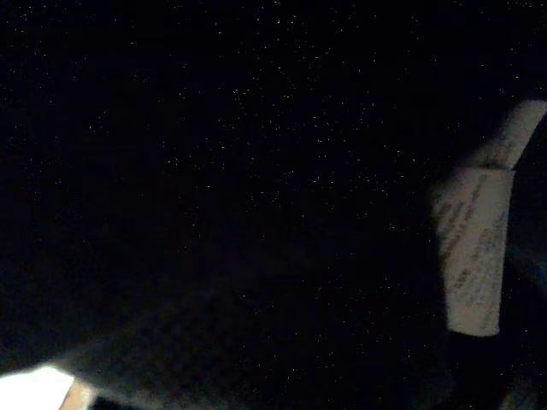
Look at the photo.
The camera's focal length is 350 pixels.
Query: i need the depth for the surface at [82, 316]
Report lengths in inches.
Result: about 2.1 in
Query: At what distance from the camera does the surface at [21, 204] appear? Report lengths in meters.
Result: about 0.048 m
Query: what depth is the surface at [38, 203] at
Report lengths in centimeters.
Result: about 4.8 cm
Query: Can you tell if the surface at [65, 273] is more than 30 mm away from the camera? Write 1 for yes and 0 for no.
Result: 1
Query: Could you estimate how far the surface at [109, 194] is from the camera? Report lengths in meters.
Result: about 0.050 m
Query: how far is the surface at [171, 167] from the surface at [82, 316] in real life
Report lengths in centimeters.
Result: about 2.7 cm
